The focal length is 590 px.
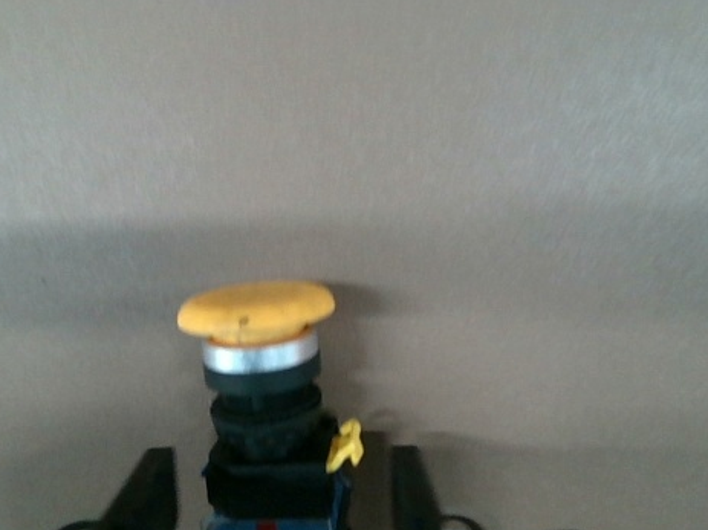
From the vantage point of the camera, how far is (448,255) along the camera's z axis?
6.24 inches

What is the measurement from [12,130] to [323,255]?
0.312ft

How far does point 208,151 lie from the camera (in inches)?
6.30

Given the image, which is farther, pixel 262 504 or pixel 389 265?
pixel 389 265

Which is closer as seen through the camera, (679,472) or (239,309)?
(239,309)

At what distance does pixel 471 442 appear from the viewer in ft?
0.535

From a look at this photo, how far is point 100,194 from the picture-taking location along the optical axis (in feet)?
0.531

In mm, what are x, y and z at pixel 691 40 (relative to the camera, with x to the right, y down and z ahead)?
(83, -55, 148)

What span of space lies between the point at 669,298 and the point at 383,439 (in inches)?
3.27

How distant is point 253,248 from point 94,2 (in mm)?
80

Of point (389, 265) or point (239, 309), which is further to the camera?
point (389, 265)

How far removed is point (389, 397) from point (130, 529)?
0.241 ft

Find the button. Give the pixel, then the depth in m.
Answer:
(266, 463), 0.137 m

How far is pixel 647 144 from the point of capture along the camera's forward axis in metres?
0.152

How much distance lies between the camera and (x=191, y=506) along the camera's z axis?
0.170 m

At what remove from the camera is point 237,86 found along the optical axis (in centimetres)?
15.8

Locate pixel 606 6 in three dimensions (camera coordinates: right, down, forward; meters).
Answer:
(0.063, -0.064, 0.149)

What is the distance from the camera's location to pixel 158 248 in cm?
16.4
